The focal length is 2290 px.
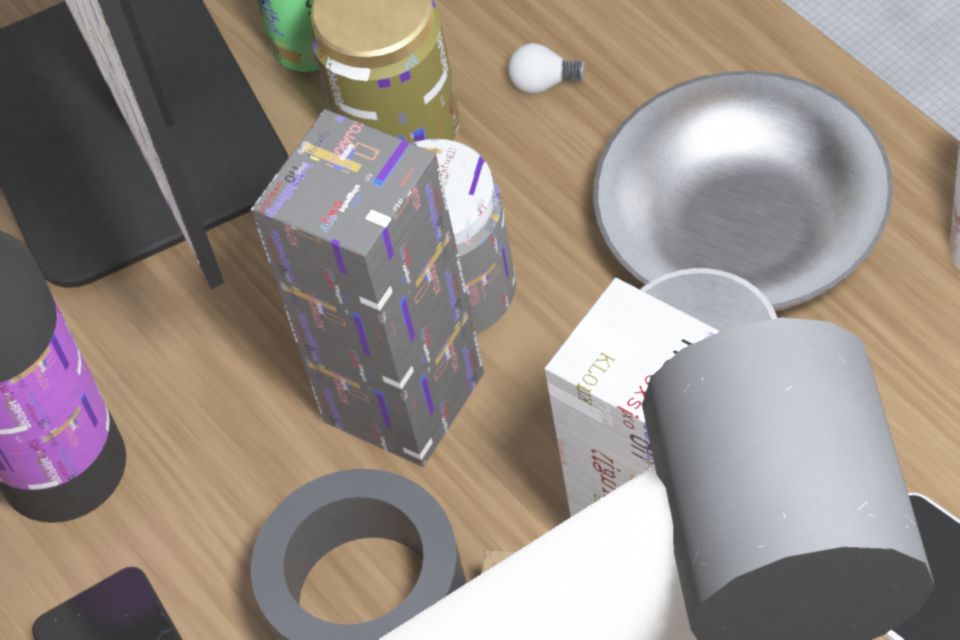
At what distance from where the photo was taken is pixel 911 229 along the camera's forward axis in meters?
1.356

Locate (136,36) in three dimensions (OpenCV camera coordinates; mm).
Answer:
(-207, -171, 1378)

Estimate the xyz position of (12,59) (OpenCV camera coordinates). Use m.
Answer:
(-0.306, -0.171, 1.498)

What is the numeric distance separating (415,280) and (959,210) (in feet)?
1.055

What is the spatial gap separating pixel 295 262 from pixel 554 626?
56.5 centimetres

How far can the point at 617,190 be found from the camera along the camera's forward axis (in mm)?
1366

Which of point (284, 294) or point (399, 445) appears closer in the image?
point (284, 294)

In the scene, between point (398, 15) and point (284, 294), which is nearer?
point (284, 294)

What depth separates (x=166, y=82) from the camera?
1.472 metres

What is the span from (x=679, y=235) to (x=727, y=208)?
0.034 metres

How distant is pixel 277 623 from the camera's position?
1209 millimetres

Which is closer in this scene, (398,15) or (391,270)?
(391,270)

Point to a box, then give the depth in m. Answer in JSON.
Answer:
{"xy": [372, 284], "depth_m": 1.148}

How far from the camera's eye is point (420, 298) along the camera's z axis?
120.9 cm

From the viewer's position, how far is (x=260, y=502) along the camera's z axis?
4.284ft

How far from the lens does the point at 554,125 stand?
1429 mm

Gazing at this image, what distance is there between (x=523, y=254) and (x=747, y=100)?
0.544 feet

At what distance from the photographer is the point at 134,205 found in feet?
4.659
